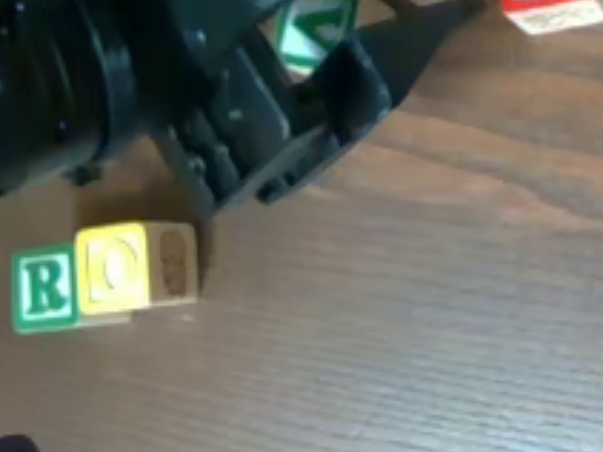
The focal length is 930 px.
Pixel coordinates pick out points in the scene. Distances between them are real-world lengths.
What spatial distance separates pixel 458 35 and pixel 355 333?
111 millimetres

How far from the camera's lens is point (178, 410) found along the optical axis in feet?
1.22

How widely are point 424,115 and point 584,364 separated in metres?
0.10

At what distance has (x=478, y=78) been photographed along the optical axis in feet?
1.04

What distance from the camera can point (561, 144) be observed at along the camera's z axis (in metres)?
0.30

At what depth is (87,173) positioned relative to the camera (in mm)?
272

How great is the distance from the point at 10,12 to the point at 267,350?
0.601 ft

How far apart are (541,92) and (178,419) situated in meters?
0.18

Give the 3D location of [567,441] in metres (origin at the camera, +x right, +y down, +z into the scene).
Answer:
(0.087, 0.071, 0.298)

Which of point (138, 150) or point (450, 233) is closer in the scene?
point (450, 233)

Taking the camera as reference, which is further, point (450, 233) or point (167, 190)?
point (167, 190)

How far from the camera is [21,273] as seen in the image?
37.2 cm

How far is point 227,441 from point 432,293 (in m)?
0.10

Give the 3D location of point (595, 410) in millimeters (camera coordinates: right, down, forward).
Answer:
(95, 60, 293)

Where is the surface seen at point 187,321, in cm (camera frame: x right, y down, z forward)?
(-4.0, 3.5, 37.1)

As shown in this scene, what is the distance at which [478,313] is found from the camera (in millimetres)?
314

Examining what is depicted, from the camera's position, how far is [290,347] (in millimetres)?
349

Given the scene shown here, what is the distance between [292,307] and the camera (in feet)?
1.14

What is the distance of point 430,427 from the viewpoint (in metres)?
0.32

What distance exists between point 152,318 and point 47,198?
2.80 inches
